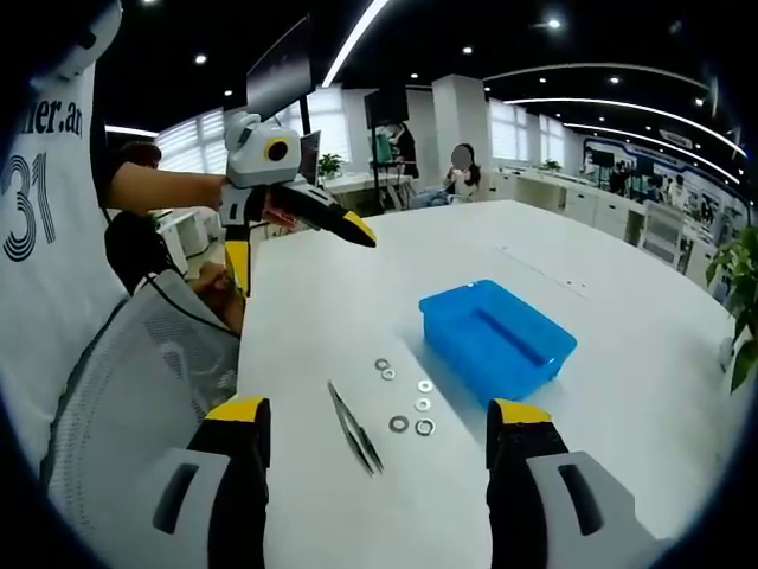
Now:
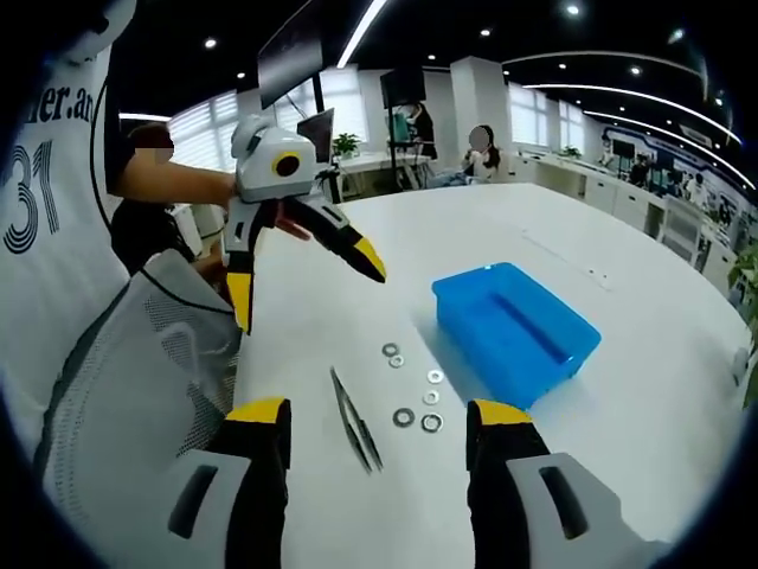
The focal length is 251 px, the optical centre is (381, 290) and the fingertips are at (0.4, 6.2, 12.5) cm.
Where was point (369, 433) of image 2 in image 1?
[369, 439]
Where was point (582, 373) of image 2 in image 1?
[561, 376]
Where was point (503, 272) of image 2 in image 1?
[485, 288]
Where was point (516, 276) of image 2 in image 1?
[497, 292]
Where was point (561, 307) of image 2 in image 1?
[539, 317]
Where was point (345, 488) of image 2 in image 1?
[349, 491]
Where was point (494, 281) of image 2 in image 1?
[476, 297]
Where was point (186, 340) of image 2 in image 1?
[183, 357]
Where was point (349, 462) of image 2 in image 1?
[351, 466]
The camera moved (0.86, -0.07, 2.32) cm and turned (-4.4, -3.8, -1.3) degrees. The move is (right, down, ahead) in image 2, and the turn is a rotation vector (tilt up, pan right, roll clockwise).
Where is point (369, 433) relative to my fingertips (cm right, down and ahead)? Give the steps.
Same point in image 1: (369, 439)
Lens distortion: too large to triangulate
Estimated depth ≈ 19.1 cm
Right of the camera ≈ -1.0 cm
Down from the camera ≈ 12.3 cm
From the fingertips = (right, down, depth) - fingertips = (-1.0, 12.3, 19.1) - (0.4, 6.2, 12.5) = (-1.4, 6.1, 6.6) cm
Between the fingers? no
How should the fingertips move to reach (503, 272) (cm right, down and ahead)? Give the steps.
Same point in image 1: (485, 288)
Lens distortion: small
With the camera's turn undone = (485, 288) rotated by (4.4, 3.8, 1.3) degrees = (506, 271)
Parallax in x = 506 - 503 = 3 px, too small to triangulate
Estimated depth ≈ 30.2 cm
Right of the camera ≈ 16.1 cm
Down from the camera ≈ -2.4 cm
From the fingertips = (right, down, depth) - fingertips = (16.1, -2.4, 30.2) - (0.4, 6.2, 12.5) = (15.7, -8.6, 17.7) cm
Between the fingers? no
